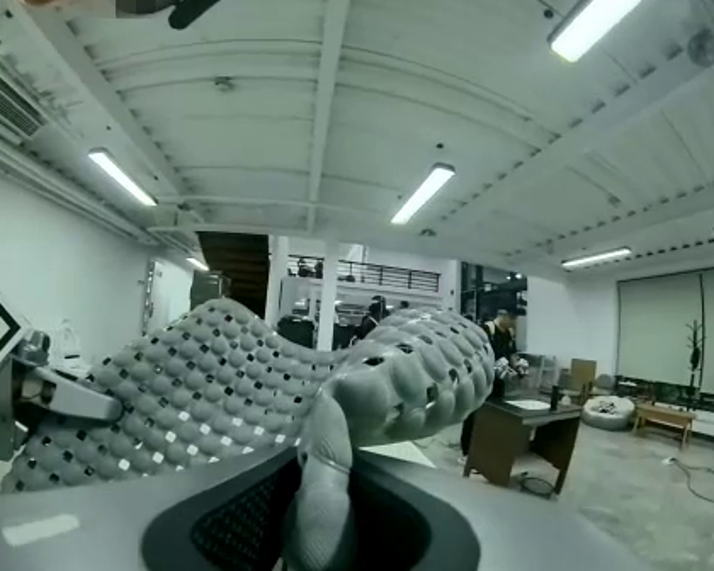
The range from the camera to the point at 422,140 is 85.3 in.
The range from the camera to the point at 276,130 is 82.0 in.
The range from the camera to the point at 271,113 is 74.1 in.
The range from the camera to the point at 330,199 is 130.5 in.
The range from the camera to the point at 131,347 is 9.4 in.
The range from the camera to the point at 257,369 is 12.4 in.
